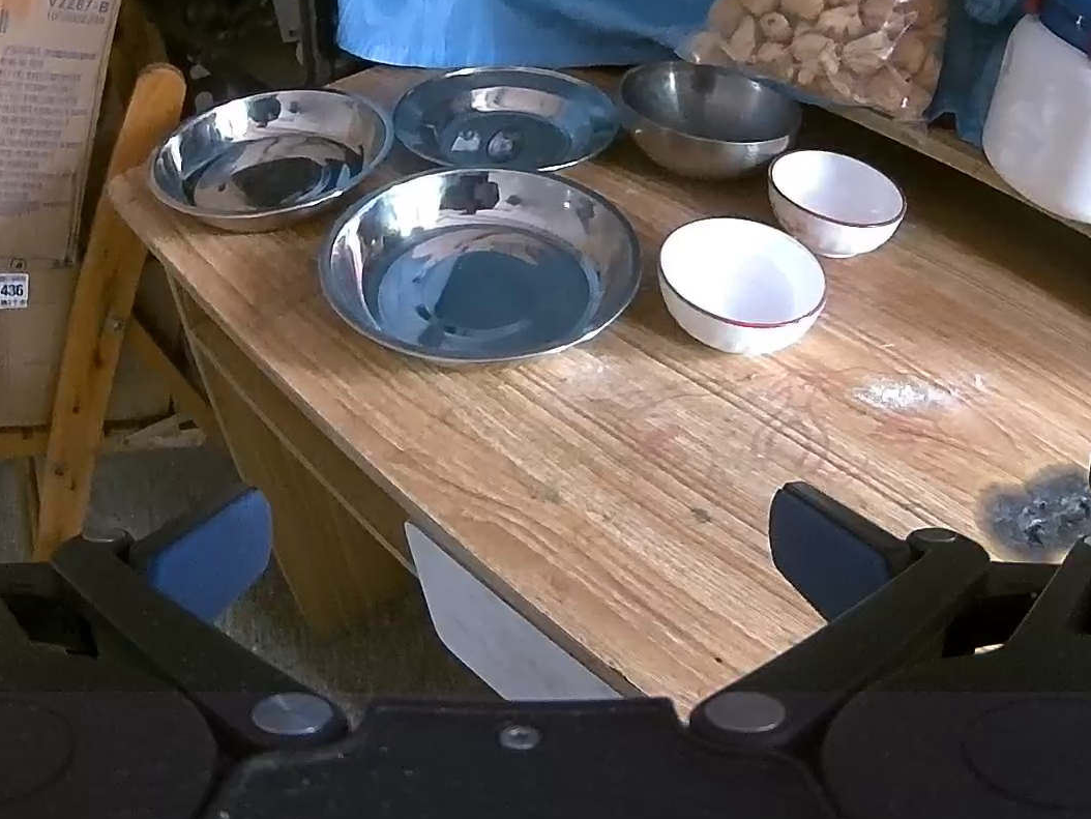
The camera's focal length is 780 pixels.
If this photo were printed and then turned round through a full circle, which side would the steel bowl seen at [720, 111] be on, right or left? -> Right
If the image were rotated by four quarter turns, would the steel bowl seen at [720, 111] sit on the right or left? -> Right
